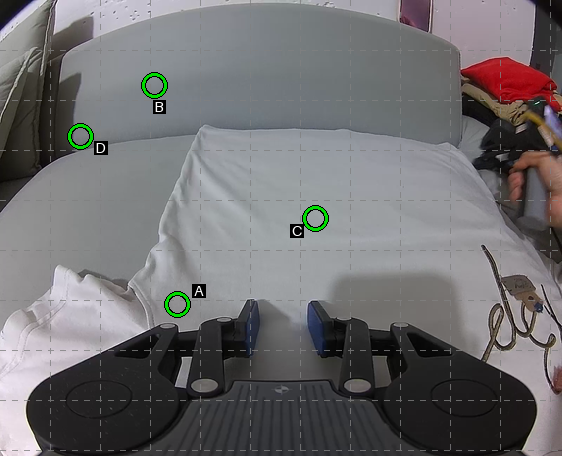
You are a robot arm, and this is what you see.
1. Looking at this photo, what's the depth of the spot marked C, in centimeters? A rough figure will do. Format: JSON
{"estimate_cm": 22}
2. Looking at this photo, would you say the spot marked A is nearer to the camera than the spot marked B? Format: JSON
{"estimate": true}
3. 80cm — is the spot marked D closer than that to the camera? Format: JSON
{"estimate": true}
